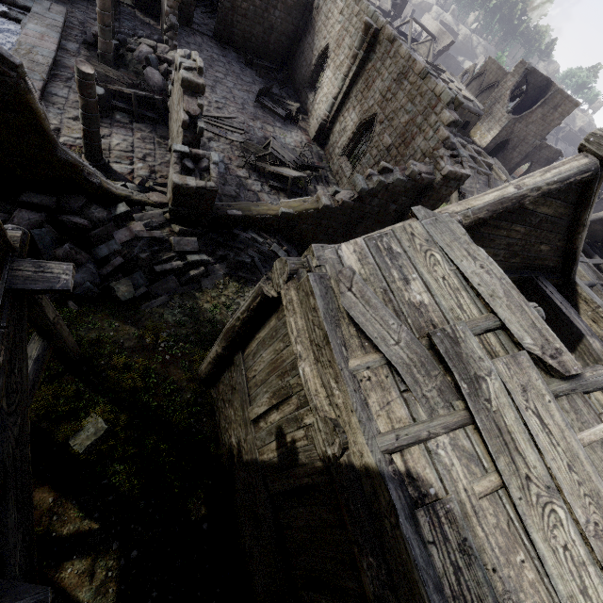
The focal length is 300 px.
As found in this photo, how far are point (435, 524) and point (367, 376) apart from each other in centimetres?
149

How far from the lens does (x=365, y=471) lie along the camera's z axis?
319 cm

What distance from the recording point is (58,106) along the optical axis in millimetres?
12375

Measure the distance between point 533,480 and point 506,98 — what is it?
4703 cm

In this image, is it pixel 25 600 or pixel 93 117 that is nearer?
pixel 25 600

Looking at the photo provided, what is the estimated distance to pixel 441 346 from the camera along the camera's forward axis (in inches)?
134

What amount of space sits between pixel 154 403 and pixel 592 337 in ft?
33.5

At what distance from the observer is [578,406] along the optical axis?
3.22 m

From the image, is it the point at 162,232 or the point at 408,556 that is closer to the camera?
the point at 408,556

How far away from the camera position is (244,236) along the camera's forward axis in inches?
460

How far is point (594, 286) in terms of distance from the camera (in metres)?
18.7

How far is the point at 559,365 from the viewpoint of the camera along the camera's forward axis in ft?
10.8

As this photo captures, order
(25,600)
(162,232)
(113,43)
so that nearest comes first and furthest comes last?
(25,600)
(162,232)
(113,43)

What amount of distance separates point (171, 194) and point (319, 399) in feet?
29.4

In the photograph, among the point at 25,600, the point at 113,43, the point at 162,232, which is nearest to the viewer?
the point at 25,600

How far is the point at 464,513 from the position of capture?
2.85m

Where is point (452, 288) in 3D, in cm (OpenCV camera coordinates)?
(200, -17, 399)

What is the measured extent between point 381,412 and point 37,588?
3446 mm

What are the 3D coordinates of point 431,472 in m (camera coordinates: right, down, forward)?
(1.32, 1.72, 3.04)

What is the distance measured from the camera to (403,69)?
1420 centimetres

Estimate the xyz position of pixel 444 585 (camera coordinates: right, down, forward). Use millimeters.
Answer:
(1225, 2438, 2588)

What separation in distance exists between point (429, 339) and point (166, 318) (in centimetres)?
773
